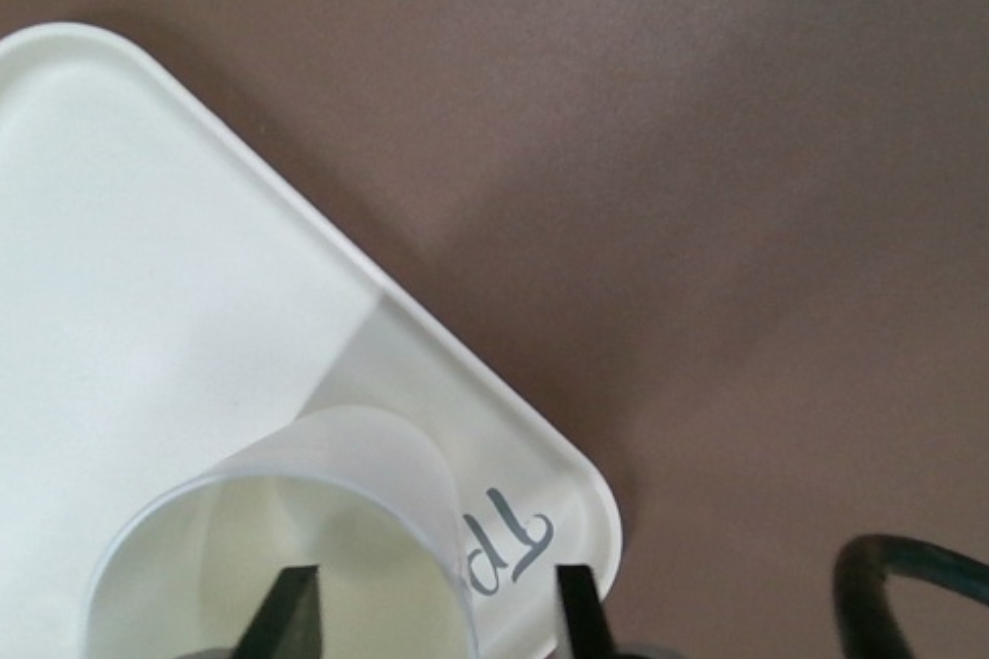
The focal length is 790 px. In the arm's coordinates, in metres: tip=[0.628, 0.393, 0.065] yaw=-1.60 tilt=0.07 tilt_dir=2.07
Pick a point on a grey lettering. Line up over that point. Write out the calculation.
Grey lettering: at (495, 537)
Going straight down, the gripper lands at: (457, 505)
Gap right in the picture ≈ 0.010 m
Gap up in the picture ≈ -0.015 m
Picture right, in the arm's axes = (cos(yaw), sin(yaw)) = (cos(-1.60), sin(-1.60)) = (-0.029, -1.000)
Picture up, in the arm's axes = (-sin(yaw), cos(yaw)) = (1.000, -0.029)
Move = gap right × picture right + gap up × picture up = 0.010 × (-0.029, -1.000) + (-0.015) × (1.000, -0.029) = (-0.015, -0.010) m
Goal = tip + move = (0.628, 0.393) + (-0.015, -0.010) = (0.613, 0.383) m
Length of the move = √((-0.015)² + (-0.010)²) = 0.018 m
Lined up before the move (within 0.02 m)? 0.018 < 0.02, so yes
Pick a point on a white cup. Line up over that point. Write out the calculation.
White cup: at (381, 625)
Going straight down, the gripper lands at: (457, 505)
Gap right in the picture ≈ -0.020 m
Gap up in the picture ≈ -0.031 m
Picture right, in the arm's axes = (cos(yaw), sin(yaw)) = (cos(-1.60), sin(-1.60)) = (-0.029, -1.000)
Picture up, in the arm's axes = (-sin(yaw), cos(yaw)) = (1.000, -0.029)
Move = gap right × picture right + gap up × picture up = -0.020 × (-0.029, -1.000) + (-0.031) × (1.000, -0.029) = (-0.030, 0.021) m
Goal = tip + move = (0.628, 0.393) + (-0.030, 0.021) = (0.598, 0.414) m
Length of the move = √((-0.030)² + 0.021²) = 0.037 m
Lined up before the move (within 0.02 m)? 0.037 ≥ 0.02, so no
